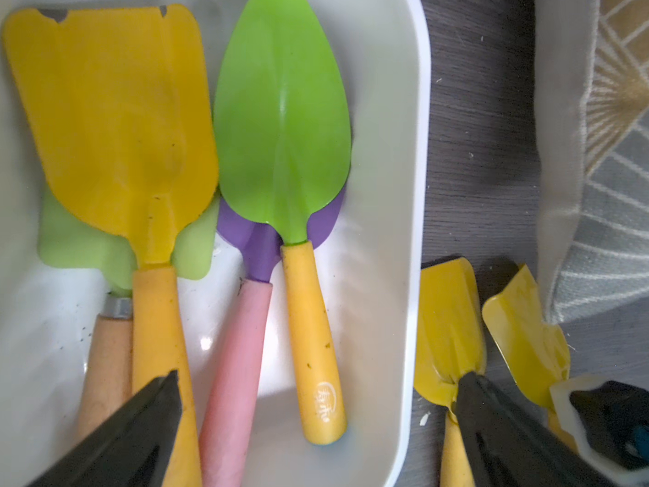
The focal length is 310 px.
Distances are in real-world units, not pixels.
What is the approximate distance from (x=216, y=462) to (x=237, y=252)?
91mm

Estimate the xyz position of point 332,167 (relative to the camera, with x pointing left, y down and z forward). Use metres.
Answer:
(-0.004, -0.035, 0.149)

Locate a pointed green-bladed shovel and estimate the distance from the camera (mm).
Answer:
[284,113], 132 mm

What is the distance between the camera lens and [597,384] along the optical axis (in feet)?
0.639

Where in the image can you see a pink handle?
(242,361)

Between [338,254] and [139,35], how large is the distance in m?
0.134

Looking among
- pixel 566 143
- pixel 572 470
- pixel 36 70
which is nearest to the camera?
pixel 572 470

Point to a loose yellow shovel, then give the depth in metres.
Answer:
(448, 327), 0.213 metres

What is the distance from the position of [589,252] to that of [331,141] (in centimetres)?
12.4

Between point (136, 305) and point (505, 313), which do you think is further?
point (505, 313)

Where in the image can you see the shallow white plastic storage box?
(393, 98)

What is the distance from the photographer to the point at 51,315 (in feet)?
0.448

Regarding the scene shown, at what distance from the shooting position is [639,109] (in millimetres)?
129

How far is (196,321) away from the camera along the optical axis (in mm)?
165

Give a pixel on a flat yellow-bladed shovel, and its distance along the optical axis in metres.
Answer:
(116, 124), 0.119 metres

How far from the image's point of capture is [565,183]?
151 millimetres

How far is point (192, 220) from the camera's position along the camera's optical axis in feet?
0.438

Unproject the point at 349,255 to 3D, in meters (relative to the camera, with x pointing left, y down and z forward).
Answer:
(-0.014, 0.006, 0.175)

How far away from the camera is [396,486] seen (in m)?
0.246

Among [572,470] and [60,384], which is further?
[60,384]

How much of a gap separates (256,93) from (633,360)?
0.440 m

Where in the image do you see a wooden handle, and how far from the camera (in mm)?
[102, 361], 130 mm

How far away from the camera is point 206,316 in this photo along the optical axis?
0.545 ft
